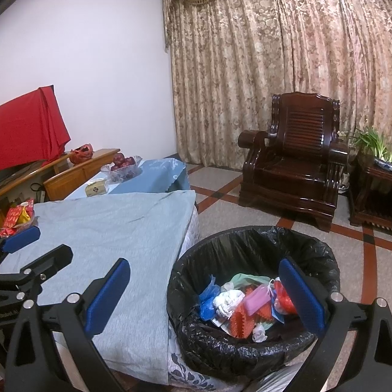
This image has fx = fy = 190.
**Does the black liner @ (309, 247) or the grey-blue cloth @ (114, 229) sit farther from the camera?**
the grey-blue cloth

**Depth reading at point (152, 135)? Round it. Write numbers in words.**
two hundred forty-six centimetres

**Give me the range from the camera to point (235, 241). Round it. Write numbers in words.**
forty-five centimetres

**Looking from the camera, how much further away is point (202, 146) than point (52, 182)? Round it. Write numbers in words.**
one hundred thirty-six centimetres

